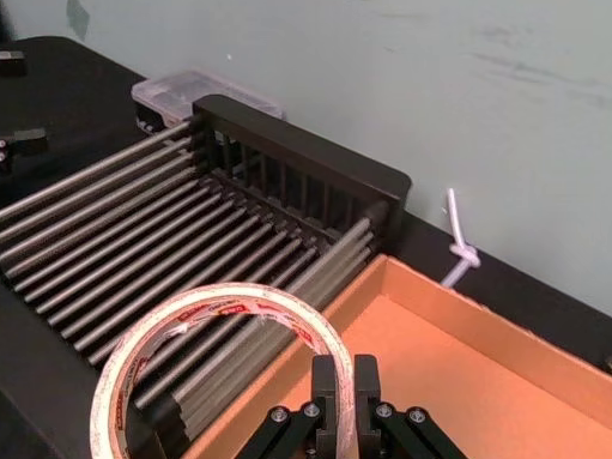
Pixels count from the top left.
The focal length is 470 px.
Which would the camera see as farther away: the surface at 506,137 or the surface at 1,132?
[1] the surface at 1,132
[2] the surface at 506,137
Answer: [1] the surface at 1,132
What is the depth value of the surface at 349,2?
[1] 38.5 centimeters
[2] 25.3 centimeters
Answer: [1] 38.5 centimeters
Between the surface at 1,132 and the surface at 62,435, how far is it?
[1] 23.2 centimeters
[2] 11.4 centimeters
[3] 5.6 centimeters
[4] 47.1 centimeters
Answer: [4] 47.1 centimeters
